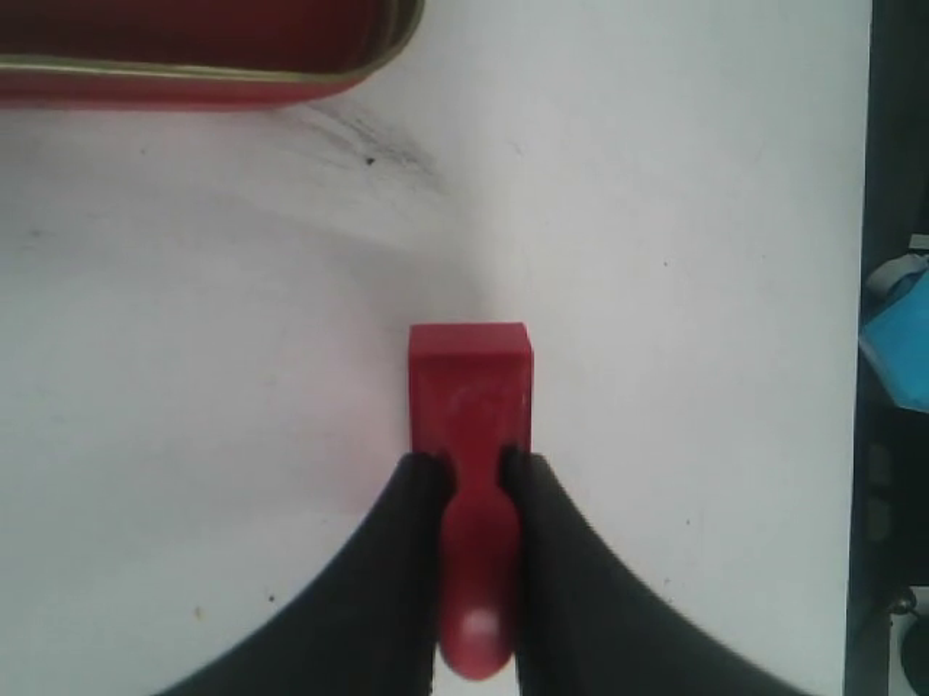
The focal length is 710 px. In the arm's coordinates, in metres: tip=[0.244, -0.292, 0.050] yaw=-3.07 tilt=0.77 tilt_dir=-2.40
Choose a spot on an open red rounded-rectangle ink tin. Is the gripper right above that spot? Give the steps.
Open red rounded-rectangle ink tin: at (176, 80)
Spot straight below the gripper: (383, 485)
Gap right in the image ≈ -0.049 m
Gap up in the image ≈ 0.062 m
Image right, in the arm's axes = (cos(yaw), sin(yaw)) = (cos(-3.07), sin(-3.07)) = (-0.997, -0.072)
Image up, in the arm's axes = (-sin(yaw), cos(yaw)) = (0.072, -0.997)
Move = gap right × image right + gap up × image up = -0.049 × (-0.997, -0.072) + 0.062 × (0.072, -0.997) = (0.053, -0.058) m
New position = tip + move = (0.244, -0.292) + (0.053, -0.058) = (0.297, -0.350) m
Length of the move = √(0.053² + (-0.058)²) = 0.079 m
Lined up (within 0.02 m)? 0.079 ≥ 0.02, so no
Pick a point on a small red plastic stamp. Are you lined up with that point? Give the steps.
Small red plastic stamp: at (469, 392)
Spot straight below the gripper: (383, 485)
Gap right in the image ≈ -0.007 m, ignoring height (the point only appears right of the landing spot because of the viewpoint)
Gap up in the image ≈ 0.020 m
Image right, in the arm's axes = (cos(yaw), sin(yaw)) = (cos(-3.07), sin(-3.07)) = (-0.997, -0.072)
Image up, in the arm's axes = (-sin(yaw), cos(yaw)) = (0.072, -0.997)
Move = gap right × image right + gap up × image up = -0.007 × (-0.997, -0.072) + 0.020 × (0.072, -0.997) = (0.008, -0.019) m
New position = tip + move = (0.244, -0.292) + (0.008, -0.019) = (0.252, -0.311) m
Length of the move = √(0.008² + (-0.019)²) = 0.021 m
Lined up (within 0.02 m)? 0.021 ≥ 0.02, so no
